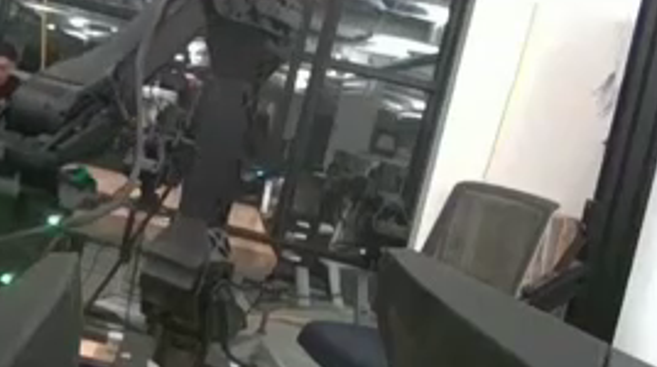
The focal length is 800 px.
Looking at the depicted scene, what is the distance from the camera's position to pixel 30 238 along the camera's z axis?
0.53 metres

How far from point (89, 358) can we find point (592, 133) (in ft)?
11.93

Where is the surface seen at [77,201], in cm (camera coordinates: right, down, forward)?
(-18.6, 1.4, 56.8)

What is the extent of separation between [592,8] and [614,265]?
3.57m

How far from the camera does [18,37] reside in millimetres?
3924

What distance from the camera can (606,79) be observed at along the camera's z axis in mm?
4108

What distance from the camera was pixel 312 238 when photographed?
105.91 inches

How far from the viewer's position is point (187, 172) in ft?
2.45

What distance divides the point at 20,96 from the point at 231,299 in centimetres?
30.4

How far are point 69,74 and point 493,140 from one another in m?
3.63

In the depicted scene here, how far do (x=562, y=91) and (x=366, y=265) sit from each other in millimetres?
1923

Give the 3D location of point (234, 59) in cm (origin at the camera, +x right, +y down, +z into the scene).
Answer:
(-8.9, -11.6, 73.7)

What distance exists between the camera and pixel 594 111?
4.10 meters

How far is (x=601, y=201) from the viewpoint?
0.83m

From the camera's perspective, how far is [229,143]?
74.1 cm

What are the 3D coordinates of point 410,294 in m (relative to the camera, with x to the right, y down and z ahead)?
(0.009, 0.013, 0.099)

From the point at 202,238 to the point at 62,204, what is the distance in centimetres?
20.5

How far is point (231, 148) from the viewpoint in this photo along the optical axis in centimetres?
74.1
